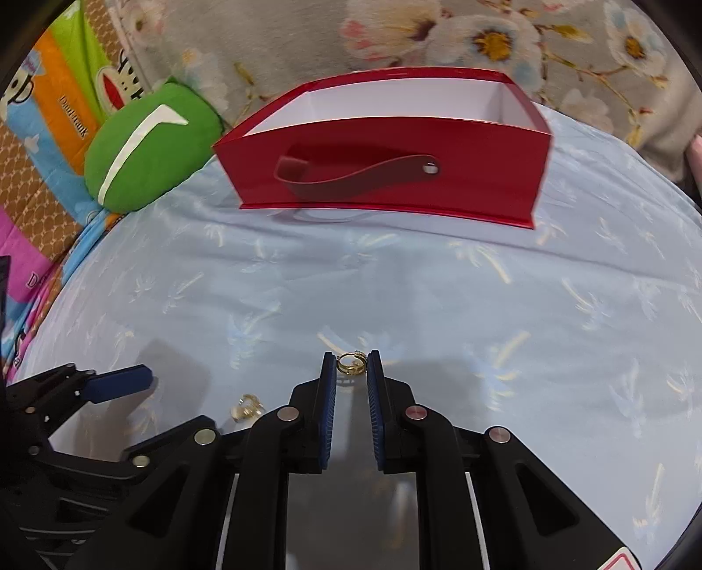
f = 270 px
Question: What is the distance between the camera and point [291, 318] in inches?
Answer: 7.1

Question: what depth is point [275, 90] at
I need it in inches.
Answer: 16.7

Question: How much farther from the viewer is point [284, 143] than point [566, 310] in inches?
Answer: 2.8

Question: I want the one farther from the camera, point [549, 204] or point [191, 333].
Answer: point [549, 204]

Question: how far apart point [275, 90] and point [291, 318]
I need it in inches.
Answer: 20.1

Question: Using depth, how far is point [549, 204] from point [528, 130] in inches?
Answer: 4.8

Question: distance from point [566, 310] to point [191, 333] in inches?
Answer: 10.9

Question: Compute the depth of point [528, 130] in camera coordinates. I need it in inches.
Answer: 5.3

